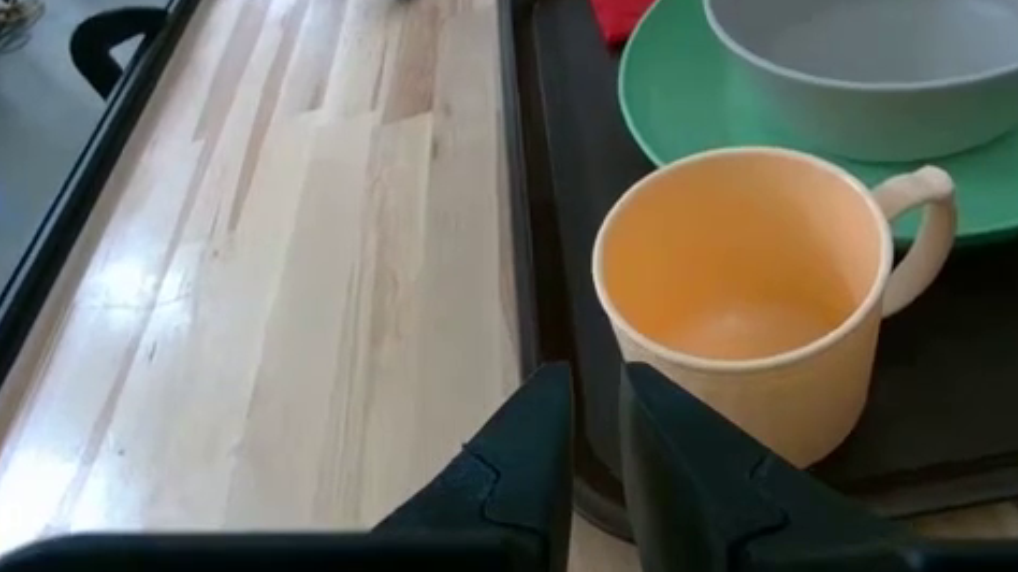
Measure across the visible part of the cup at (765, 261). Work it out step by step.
Physical span ≈ 8.3 cm
Endpoints: (632, 187), (878, 323)
Span in pixels = √((878 - 632)² + (323 - 187)²) = 281 px
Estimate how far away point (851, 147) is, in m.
0.290
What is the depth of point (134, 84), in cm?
61.3
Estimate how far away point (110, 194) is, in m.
0.526
